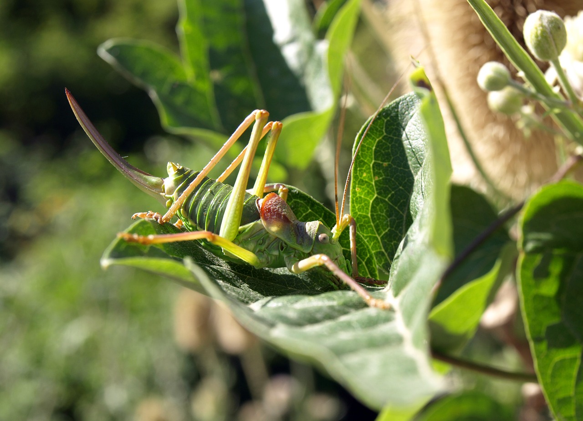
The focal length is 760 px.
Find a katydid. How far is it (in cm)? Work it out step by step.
Pixel: (240, 210)
Endpoints: (65, 91), (389, 306)
Size in the image = sqrt((389 - 65)**2 + (306 - 91)**2) = 389 px
Real size ~ 6.9 cm
Depth = focal length * real size / size in the image = 760 * 6.9 / 389 = 13.5 cm
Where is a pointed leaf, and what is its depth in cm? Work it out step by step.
Pixel: (470, 272)
Endpoints: (452, 350), (484, 198)
Size in the image = sqrt((484 - 452)**2 + (350 - 198)**2) = 155 px
Real size ~ 2.7 cm
Depth = focal length * real size / size in the image = 760 * 2.7 / 155 = 13.2 cm
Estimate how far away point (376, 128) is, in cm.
12.7
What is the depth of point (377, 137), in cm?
12.8
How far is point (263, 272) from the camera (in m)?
0.134
